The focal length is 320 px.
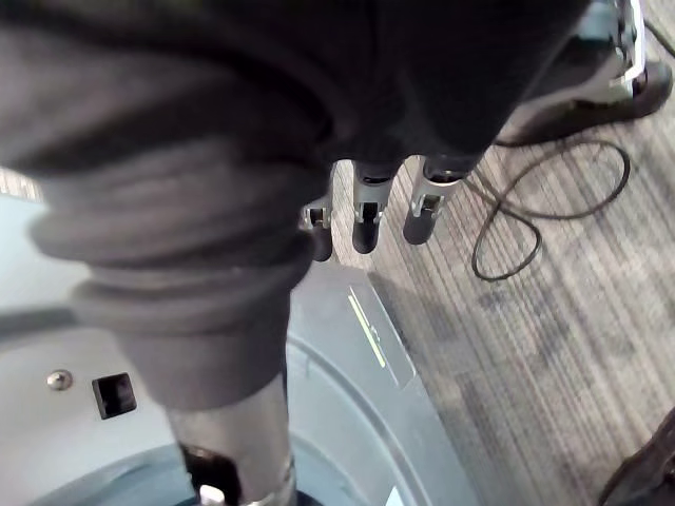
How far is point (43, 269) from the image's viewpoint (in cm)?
15.7

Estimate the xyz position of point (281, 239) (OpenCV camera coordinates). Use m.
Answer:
(-0.009, -0.005, 0.062)

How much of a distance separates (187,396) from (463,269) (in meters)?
0.466

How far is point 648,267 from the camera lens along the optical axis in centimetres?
39.7

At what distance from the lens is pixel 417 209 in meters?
0.153

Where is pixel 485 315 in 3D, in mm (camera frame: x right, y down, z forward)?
(224, 69, 457)

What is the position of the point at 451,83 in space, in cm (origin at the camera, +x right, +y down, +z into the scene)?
(2.6, -3.9, 6.7)

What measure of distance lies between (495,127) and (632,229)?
1.556 ft

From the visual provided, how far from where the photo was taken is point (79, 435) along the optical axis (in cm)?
14.1

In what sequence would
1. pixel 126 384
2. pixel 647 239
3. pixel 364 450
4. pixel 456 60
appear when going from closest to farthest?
pixel 456 60
pixel 126 384
pixel 364 450
pixel 647 239

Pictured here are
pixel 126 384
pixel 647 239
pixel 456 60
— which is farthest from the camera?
pixel 647 239

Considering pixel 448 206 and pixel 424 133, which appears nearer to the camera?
pixel 424 133

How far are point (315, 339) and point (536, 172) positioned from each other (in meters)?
0.385

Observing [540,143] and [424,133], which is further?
[540,143]

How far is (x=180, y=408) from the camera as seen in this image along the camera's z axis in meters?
0.067

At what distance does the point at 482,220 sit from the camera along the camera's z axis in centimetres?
46.7

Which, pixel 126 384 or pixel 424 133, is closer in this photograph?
pixel 424 133

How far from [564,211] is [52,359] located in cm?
54.2

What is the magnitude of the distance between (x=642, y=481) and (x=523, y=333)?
0.215 metres

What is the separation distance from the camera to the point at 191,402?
65 mm

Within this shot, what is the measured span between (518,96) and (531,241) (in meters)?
0.437

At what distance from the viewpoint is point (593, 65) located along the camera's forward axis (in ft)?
0.541

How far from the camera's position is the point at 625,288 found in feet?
1.325
